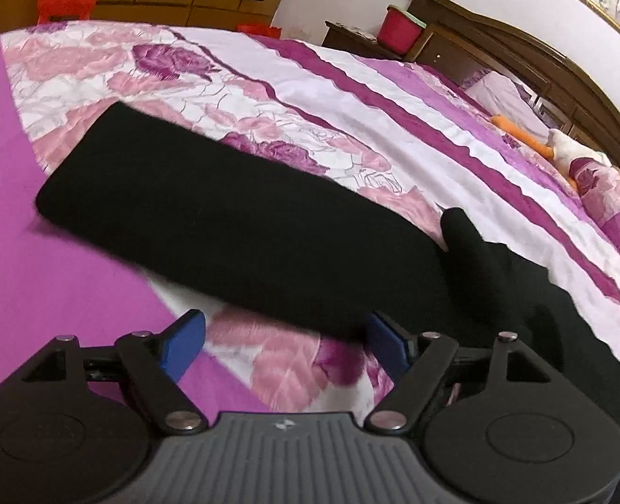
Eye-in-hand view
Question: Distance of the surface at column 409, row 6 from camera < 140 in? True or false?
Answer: True.

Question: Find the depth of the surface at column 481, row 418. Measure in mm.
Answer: 58 mm.

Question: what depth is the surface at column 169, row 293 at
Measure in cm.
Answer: 15.1 cm.

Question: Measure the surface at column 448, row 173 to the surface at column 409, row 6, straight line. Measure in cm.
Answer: 199.7 cm.

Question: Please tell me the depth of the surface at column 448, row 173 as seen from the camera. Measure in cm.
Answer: 41.4 cm.

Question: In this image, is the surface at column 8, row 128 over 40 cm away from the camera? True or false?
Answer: False.

